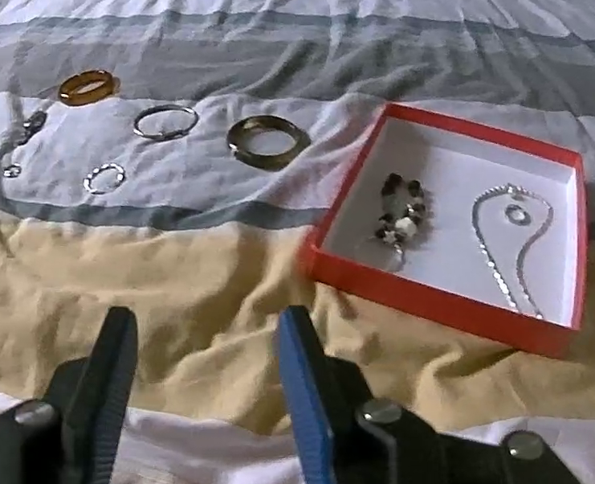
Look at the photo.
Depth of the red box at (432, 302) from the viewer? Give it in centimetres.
roughly 33.1 cm
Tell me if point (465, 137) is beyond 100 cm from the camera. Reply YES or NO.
NO
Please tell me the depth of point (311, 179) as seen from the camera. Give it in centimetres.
roughly 43.7 cm
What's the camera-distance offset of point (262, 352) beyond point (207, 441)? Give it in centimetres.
roughly 5.1 cm
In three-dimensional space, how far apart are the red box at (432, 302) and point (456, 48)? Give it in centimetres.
roughly 44.8 cm
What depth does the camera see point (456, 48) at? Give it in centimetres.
roughly 63.1 cm
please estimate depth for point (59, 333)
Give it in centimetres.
roughly 31.2 cm
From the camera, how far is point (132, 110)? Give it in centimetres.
roughly 52.0 cm
